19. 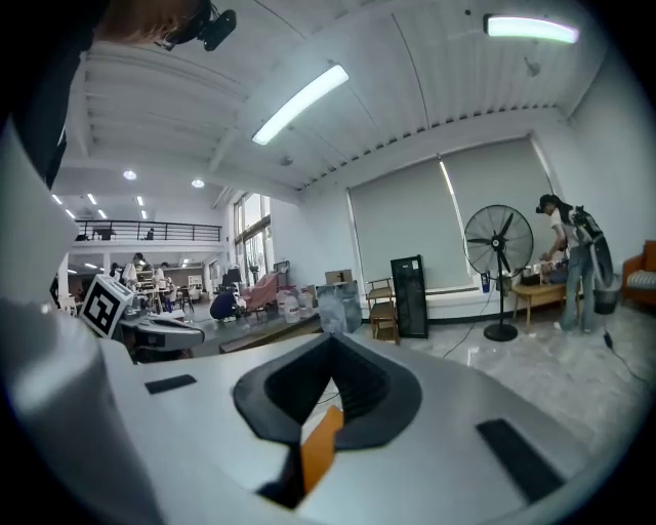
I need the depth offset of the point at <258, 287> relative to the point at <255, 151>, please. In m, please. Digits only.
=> 0.87
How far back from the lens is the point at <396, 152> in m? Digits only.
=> 2.08
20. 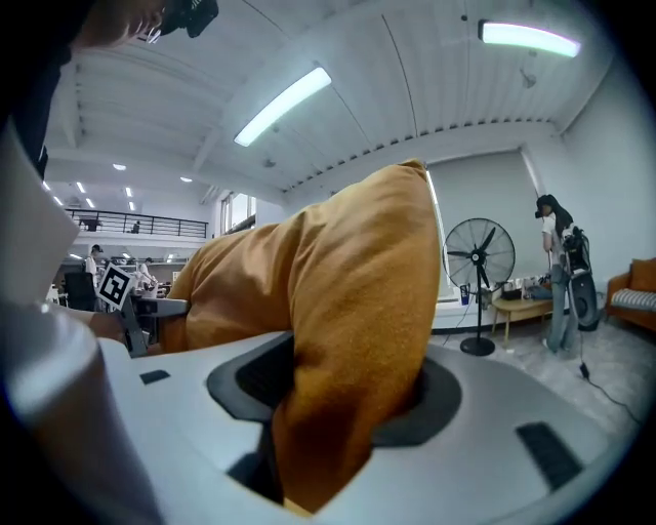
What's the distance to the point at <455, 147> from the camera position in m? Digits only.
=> 1.59
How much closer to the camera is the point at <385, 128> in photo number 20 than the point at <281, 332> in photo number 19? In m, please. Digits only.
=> 0.52
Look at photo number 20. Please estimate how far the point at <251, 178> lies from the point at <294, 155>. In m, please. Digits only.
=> 1.00
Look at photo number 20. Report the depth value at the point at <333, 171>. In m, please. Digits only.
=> 2.63
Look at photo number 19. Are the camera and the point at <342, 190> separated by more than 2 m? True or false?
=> true
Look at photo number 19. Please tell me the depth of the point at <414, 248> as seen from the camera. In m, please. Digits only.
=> 2.30
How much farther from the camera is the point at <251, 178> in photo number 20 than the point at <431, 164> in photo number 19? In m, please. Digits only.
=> 0.51
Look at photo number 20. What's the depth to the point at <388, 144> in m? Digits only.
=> 2.05
